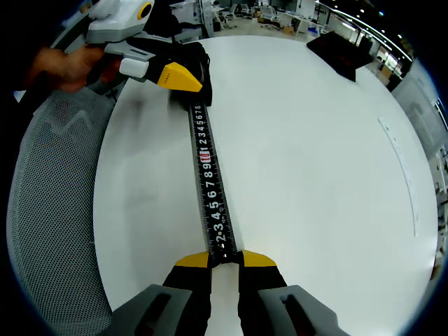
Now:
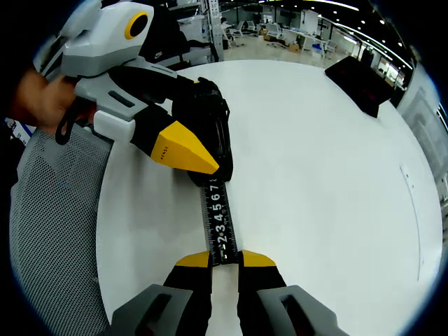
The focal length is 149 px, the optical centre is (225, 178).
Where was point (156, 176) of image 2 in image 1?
[155, 114]
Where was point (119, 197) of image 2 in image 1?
[122, 135]
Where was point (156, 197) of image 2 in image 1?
[154, 127]
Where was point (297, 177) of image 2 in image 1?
[268, 106]
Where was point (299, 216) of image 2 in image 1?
[271, 131]
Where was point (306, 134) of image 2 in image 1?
[278, 82]
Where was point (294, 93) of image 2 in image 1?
[272, 57]
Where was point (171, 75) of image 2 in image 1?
[168, 41]
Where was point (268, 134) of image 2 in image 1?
[245, 81]
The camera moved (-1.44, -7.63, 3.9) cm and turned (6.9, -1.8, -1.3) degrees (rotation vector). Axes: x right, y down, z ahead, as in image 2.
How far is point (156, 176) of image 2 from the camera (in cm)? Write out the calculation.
Match in image 1: (155, 114)
Lens distortion: too large to triangulate
Estimated depth ≈ 17.5 cm
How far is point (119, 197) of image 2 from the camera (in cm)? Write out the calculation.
Match in image 1: (122, 135)
Lens distortion: too large to triangulate
Estimated depth ≈ 16.5 cm
